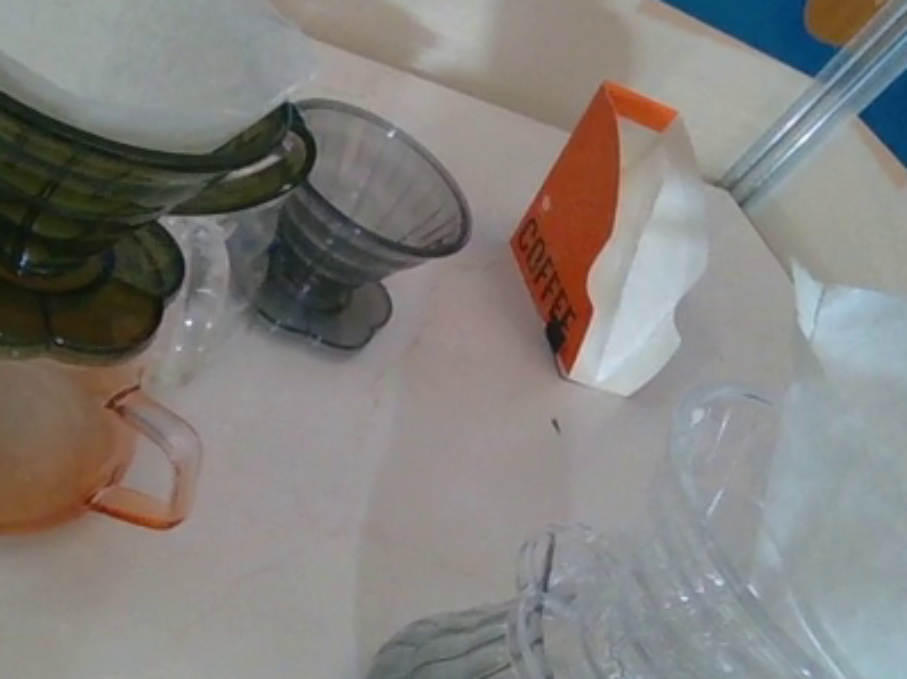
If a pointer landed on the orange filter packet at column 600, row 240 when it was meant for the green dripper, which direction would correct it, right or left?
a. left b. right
a
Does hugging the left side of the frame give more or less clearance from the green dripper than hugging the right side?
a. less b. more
a
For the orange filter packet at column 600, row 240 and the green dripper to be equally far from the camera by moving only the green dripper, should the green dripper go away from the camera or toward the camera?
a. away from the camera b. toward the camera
a
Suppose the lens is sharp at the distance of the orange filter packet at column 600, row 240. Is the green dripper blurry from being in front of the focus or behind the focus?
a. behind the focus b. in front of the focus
b
